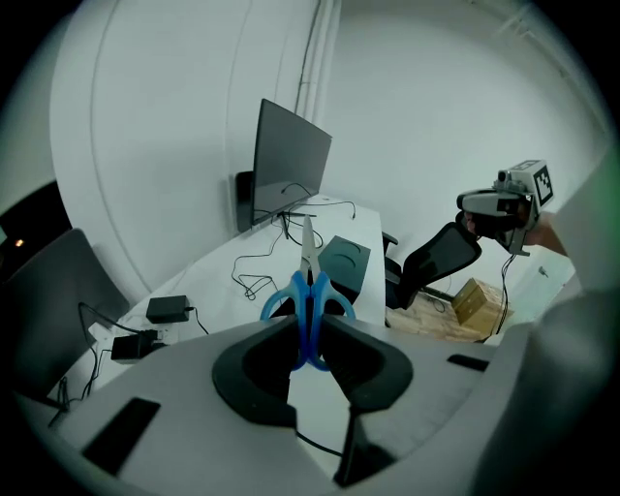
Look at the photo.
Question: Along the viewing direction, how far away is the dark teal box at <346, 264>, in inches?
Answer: 17

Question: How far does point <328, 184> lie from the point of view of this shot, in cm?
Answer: 128

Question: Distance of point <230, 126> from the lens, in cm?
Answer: 43

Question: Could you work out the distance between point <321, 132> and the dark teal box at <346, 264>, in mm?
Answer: 626

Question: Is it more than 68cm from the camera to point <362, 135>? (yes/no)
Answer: Yes

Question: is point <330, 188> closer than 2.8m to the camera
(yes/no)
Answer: Yes

